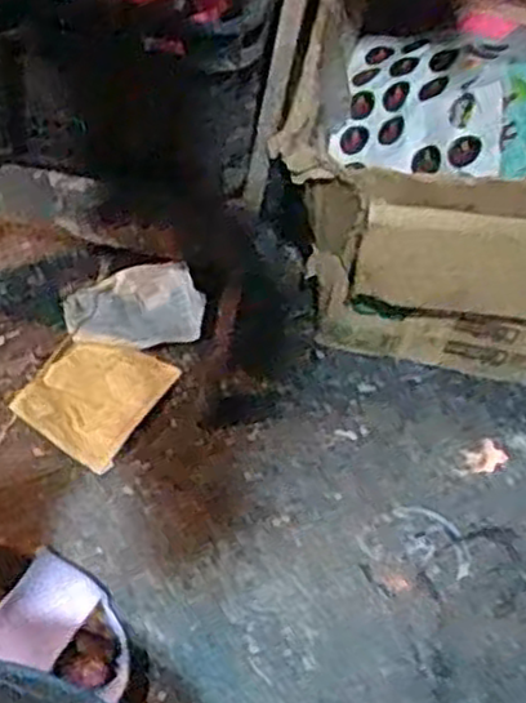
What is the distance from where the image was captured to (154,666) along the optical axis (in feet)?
2.590

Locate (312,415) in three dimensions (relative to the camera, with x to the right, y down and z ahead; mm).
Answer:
(54, 72, 1016)

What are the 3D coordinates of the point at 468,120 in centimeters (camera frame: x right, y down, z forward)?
(20.0, -22.5, 93.0)

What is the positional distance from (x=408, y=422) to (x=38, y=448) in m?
0.407

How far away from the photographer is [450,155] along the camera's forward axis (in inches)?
36.74

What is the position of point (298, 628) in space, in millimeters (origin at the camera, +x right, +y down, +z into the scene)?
(33, 257, 839)

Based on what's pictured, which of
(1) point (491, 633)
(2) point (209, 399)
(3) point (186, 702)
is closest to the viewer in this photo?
(3) point (186, 702)

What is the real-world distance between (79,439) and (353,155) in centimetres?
42.4

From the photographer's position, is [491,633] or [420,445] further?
[420,445]

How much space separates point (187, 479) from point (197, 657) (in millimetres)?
193

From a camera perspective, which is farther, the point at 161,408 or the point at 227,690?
the point at 161,408

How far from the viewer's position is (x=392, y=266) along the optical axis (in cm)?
90.6

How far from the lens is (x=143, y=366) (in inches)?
40.09

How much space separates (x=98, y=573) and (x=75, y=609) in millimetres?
71

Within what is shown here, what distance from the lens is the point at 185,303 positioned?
3.525 feet

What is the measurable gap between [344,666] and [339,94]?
22.72 inches

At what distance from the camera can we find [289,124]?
89.2cm

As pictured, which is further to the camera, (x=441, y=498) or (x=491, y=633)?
(x=441, y=498)

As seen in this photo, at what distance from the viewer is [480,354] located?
1.071 metres

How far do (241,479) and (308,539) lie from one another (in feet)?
0.314

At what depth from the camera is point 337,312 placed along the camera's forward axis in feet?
3.558

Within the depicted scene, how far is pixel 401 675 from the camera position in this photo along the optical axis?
0.823 m

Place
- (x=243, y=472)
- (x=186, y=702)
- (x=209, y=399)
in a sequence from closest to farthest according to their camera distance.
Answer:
(x=186, y=702)
(x=243, y=472)
(x=209, y=399)
